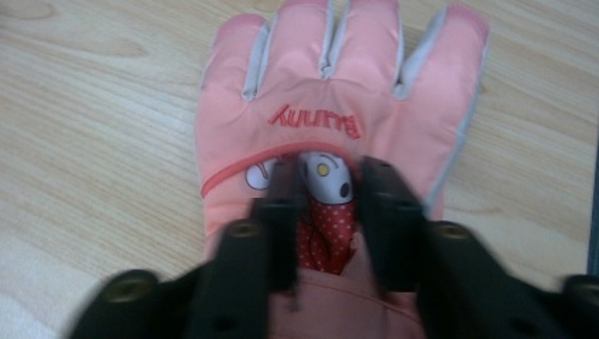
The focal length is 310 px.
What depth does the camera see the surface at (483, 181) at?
14.3 centimeters.
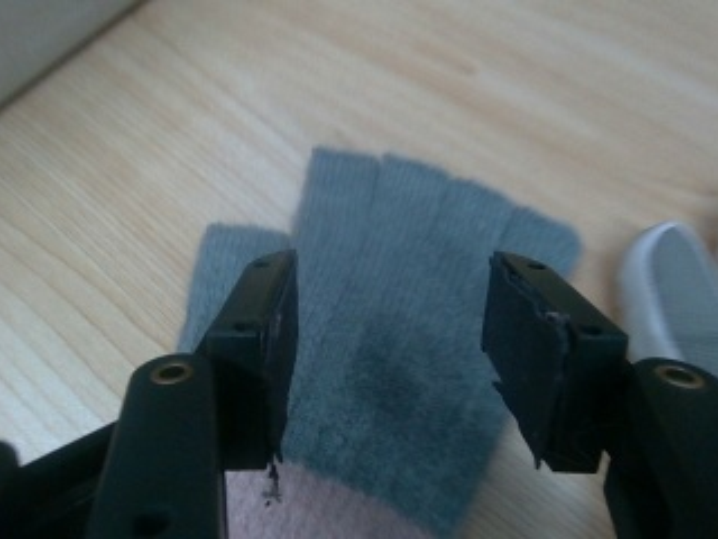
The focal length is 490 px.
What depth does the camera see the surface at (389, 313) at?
14.7 centimeters.
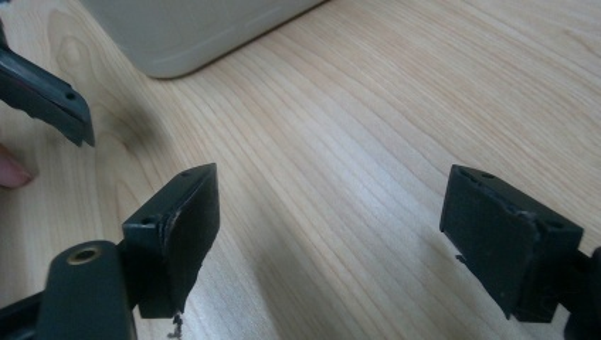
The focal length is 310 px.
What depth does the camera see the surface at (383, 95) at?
15.1 centimeters.
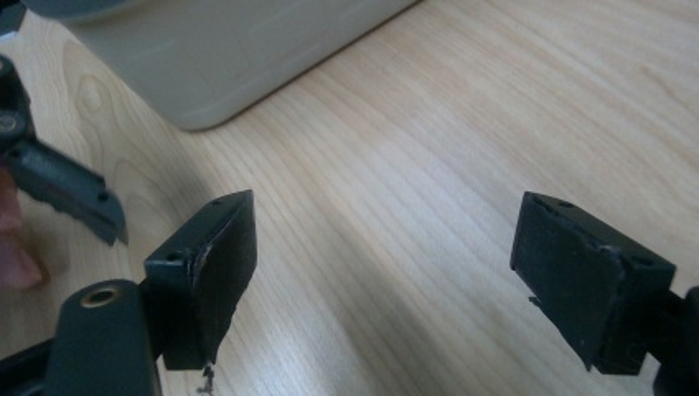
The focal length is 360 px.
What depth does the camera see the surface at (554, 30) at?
18.1 centimeters.
